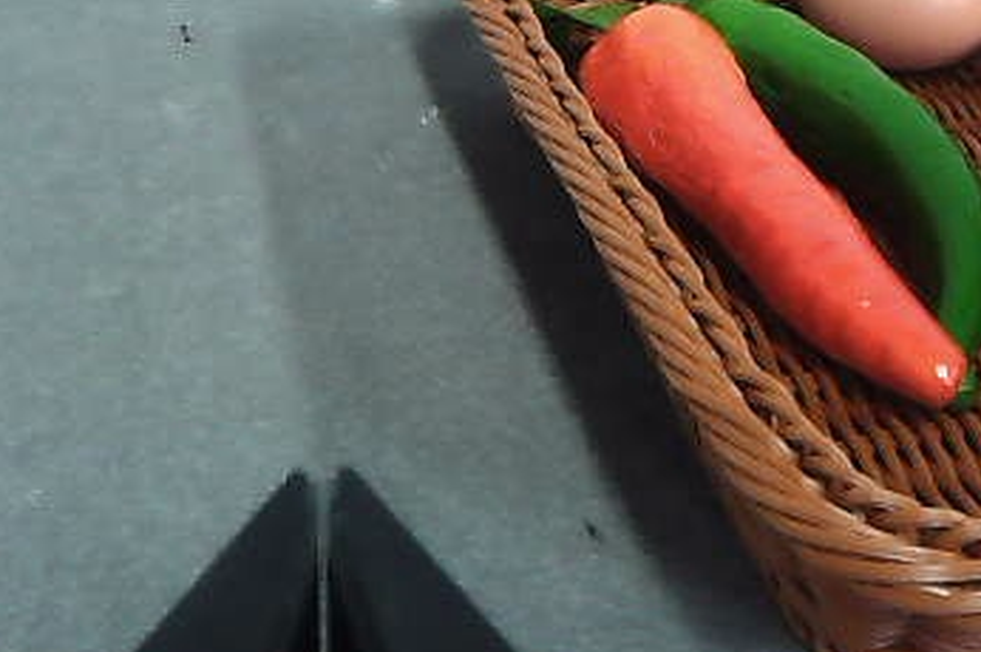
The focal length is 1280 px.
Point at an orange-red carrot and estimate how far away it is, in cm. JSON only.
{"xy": [664, 89], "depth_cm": 33.7}
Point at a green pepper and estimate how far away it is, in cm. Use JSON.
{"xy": [849, 117], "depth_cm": 34.3}
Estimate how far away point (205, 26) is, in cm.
48.3
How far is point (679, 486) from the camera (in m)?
0.29
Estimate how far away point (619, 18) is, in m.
0.38
